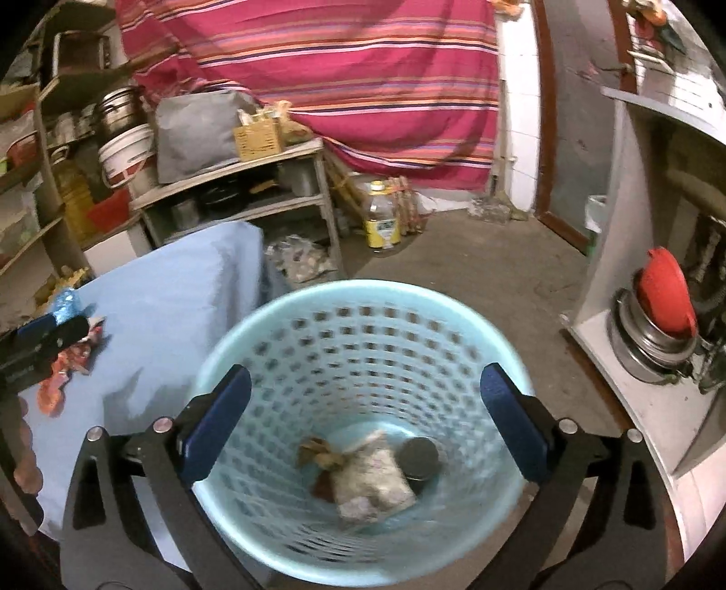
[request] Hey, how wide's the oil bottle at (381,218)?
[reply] Approximately 0.145 metres.
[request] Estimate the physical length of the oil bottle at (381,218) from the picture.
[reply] Somewhere around 0.336 metres.
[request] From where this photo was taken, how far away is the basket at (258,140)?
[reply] Depth: 0.814 metres.
